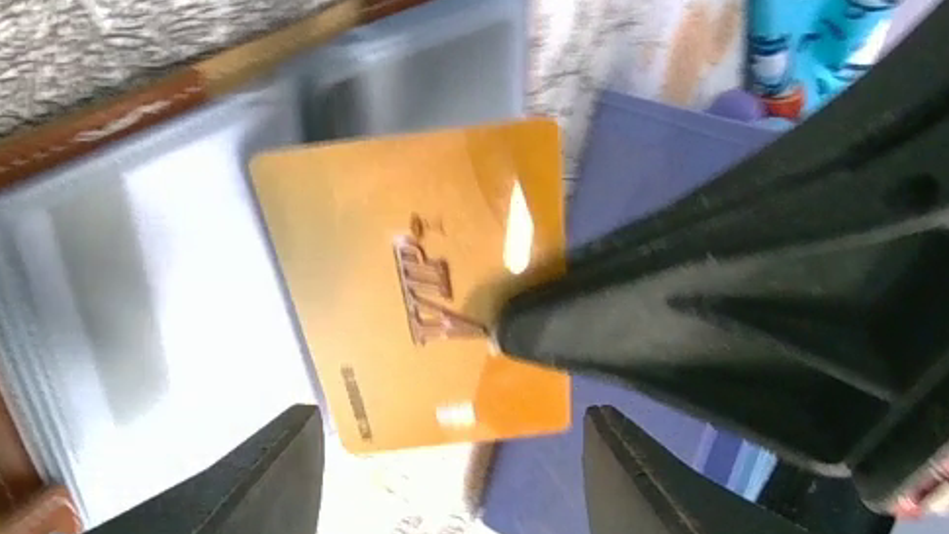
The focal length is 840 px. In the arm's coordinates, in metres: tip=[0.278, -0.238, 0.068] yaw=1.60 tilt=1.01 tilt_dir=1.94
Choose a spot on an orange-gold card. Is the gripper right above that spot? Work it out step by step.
Orange-gold card: at (413, 218)
Where the gripper would land: (297, 341)
Offset right in the image ≈ 0.015 m
Offset up in the image ≈ 0.027 m
Image right, in the arm's axes = (cos(yaw), sin(yaw)) = (cos(1.60), sin(1.60)) = (-0.029, 1.000)
Image up, in the arm's axes = (-sin(yaw), cos(yaw)) = (-1.000, -0.029)
Move = offset right · image right + offset up · image up = 0.015 · (-0.029, 1.000) + 0.027 · (-1.000, -0.029) = (-0.027, 0.014) m
Goal = tip + move = (0.278, -0.238) + (-0.027, 0.014) = (0.251, -0.224) m
Length of the move = √((-0.027)² + 0.014²) = 0.030 m
Lined up (within 0.02 m)? 0.030 ≥ 0.02, so no
